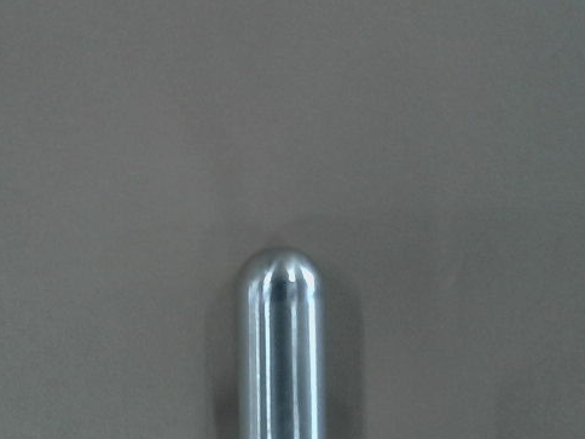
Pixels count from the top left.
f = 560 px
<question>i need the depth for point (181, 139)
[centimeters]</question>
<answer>Close to 16.1 centimeters.</answer>
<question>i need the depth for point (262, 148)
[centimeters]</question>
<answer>Close to 16.4 centimeters.</answer>
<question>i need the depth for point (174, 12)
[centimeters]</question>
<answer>Close to 15.9 centimeters.</answer>
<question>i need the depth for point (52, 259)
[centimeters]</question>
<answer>Close to 16.0 centimeters.</answer>
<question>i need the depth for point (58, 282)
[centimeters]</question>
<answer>Close to 16.0 centimeters.</answer>
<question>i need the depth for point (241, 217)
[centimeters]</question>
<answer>Close to 16.4 centimeters.</answer>
